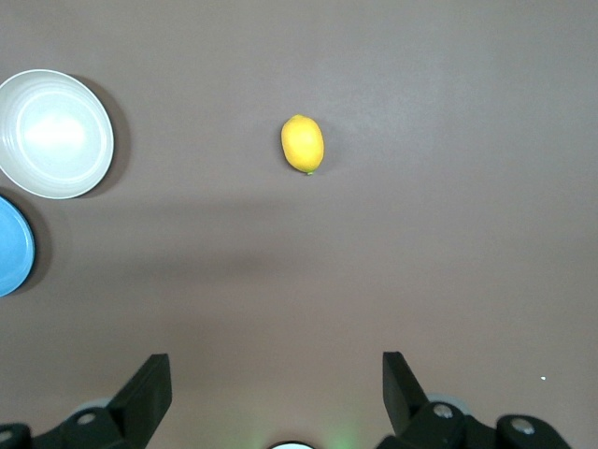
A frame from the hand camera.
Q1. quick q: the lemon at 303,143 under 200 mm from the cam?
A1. no

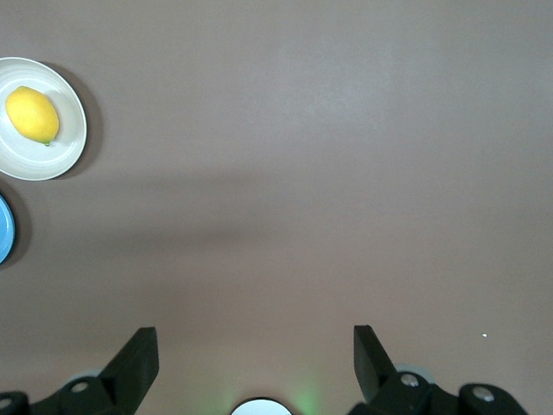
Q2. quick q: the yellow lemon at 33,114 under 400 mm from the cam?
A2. no

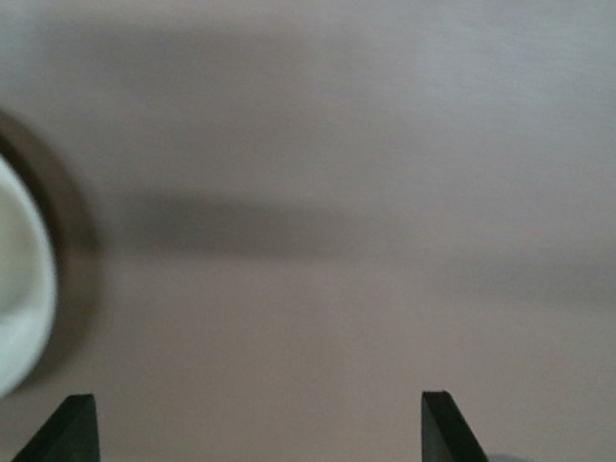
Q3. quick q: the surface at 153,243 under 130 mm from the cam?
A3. no

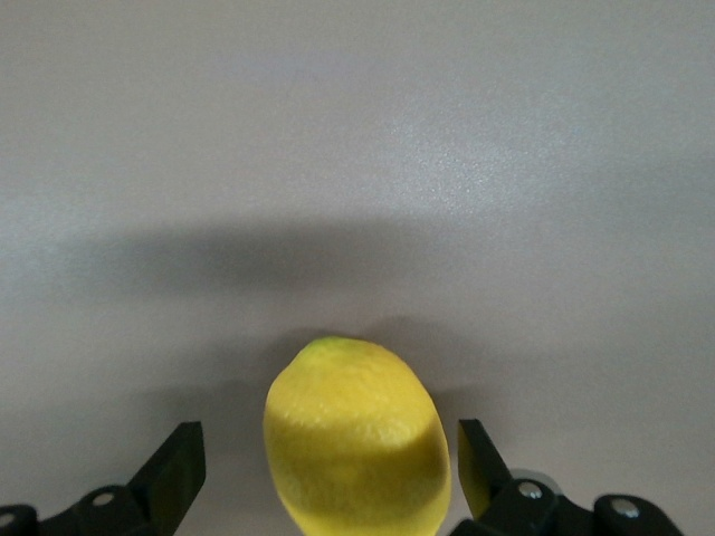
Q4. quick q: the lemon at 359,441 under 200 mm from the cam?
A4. yes

